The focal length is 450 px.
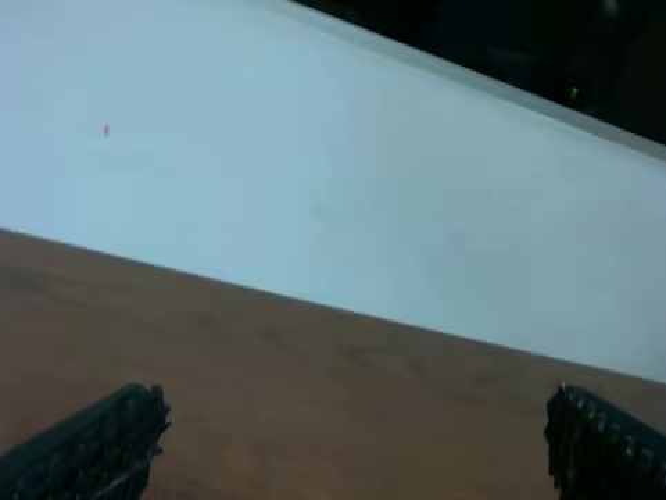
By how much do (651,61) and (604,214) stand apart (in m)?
0.22

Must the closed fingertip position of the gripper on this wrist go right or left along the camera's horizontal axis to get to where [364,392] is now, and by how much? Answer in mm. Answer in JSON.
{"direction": "right", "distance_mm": 33}

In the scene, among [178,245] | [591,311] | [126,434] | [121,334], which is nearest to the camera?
[126,434]

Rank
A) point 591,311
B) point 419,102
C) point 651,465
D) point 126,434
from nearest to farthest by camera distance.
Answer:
point 651,465, point 126,434, point 419,102, point 591,311

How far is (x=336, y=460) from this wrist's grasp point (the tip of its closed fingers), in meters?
0.38

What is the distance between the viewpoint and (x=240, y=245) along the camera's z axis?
63.2cm

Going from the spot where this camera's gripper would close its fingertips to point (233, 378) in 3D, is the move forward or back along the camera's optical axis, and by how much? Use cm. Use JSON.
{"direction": "forward", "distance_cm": 39.3}

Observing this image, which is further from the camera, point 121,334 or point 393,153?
point 393,153

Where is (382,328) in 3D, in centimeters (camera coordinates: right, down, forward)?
(7.5, 11.8, 67.5)

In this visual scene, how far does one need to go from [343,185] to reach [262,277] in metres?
0.18

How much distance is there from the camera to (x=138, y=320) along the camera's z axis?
52.1 centimetres

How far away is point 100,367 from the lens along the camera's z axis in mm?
447

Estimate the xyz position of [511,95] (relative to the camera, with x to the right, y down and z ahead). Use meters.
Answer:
(0.232, -0.201, 0.571)

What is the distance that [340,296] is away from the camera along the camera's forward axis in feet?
2.23

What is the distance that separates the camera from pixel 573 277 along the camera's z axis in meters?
0.71

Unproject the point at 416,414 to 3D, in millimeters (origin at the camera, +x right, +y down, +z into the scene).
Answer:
(100, 195, 529)

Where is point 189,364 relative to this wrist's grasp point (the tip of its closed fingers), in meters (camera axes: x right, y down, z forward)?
(-0.156, 0.088, 0.392)

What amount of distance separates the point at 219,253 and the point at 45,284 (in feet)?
0.67

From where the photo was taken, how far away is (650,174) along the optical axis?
636 millimetres

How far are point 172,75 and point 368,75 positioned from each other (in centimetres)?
22.9

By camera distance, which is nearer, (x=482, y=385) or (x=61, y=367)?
(x=61, y=367)

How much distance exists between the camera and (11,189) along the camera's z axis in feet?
1.89

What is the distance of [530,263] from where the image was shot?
0.69 meters

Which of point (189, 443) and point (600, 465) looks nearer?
point (600, 465)

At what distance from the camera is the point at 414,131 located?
581mm

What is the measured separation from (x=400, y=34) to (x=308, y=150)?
180 mm

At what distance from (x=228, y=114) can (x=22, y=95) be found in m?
0.23
